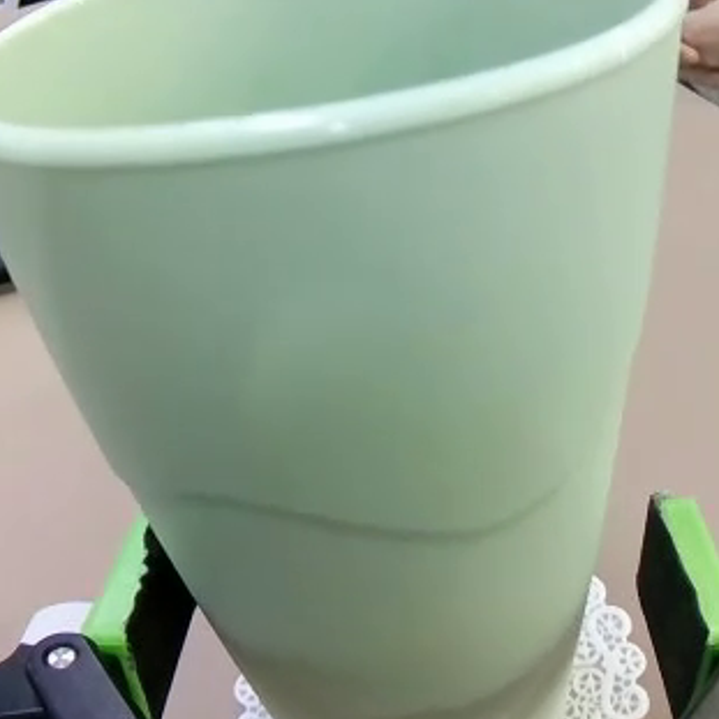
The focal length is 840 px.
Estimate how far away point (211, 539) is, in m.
0.09
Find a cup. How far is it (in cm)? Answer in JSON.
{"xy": [320, 188], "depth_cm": 5.7}
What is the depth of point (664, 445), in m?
0.24
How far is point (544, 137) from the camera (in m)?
0.06
